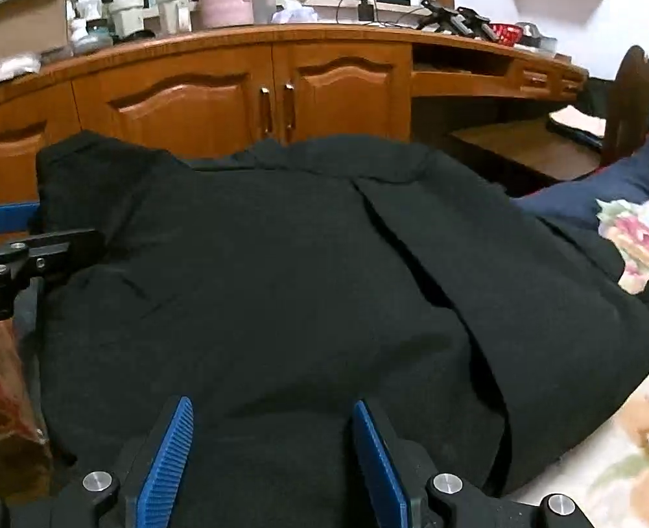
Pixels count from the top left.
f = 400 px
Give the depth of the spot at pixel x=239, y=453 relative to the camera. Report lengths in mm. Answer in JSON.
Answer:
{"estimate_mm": 102}
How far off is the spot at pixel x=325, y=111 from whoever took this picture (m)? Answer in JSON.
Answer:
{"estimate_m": 0.735}
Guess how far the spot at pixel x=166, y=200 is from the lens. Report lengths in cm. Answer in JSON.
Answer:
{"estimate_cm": 19.2}
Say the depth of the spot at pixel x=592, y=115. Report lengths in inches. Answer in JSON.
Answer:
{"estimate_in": 40.9}
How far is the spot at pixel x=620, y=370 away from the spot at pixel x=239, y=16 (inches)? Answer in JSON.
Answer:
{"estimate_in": 35.7}
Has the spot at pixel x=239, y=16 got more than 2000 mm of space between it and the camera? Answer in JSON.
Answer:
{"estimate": false}
